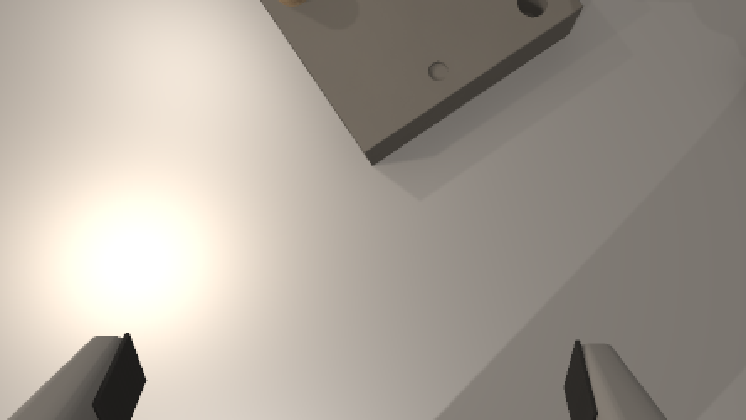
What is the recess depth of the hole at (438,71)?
about 4 mm
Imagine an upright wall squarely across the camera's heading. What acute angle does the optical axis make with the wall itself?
about 8°
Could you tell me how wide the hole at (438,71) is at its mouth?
about 13 mm
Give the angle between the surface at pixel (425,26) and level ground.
about 0°
